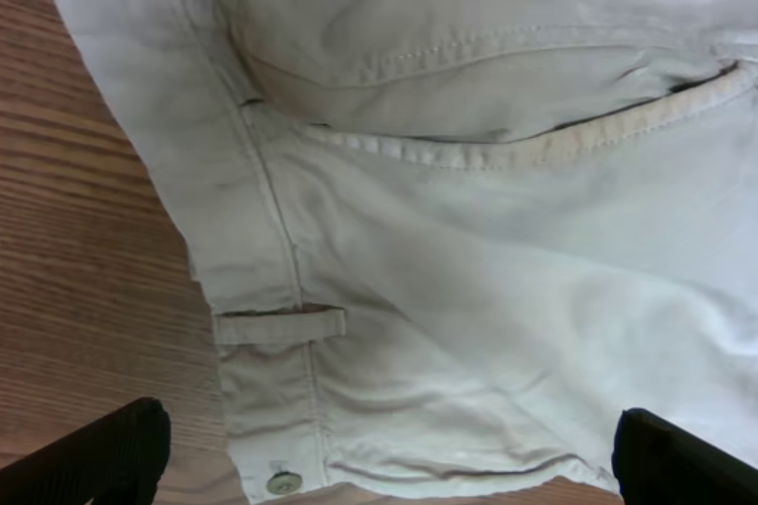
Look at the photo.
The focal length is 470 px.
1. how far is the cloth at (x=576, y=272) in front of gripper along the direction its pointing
I'd say 13.5 cm.
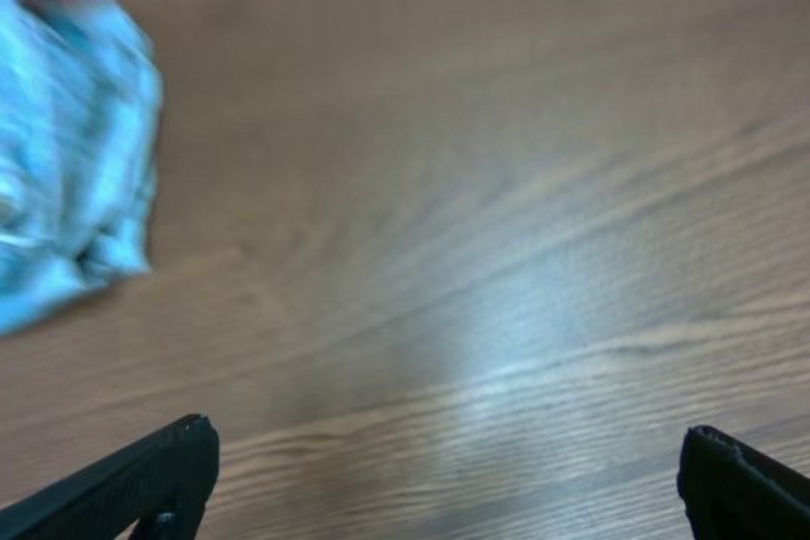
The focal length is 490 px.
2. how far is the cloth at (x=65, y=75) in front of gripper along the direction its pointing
I'd say 24.0 cm.
